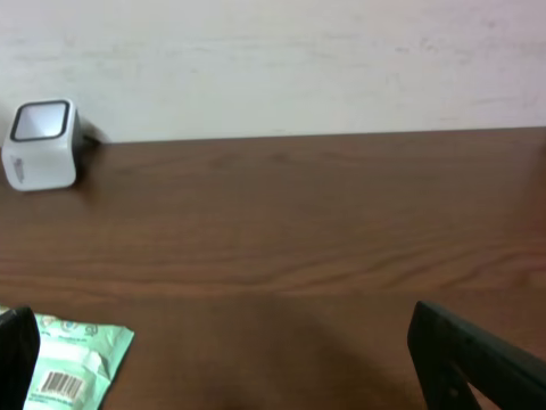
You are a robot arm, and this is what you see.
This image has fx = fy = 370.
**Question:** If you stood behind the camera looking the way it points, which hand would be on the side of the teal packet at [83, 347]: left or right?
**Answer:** Left.

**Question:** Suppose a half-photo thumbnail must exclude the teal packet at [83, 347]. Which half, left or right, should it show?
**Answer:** Right.

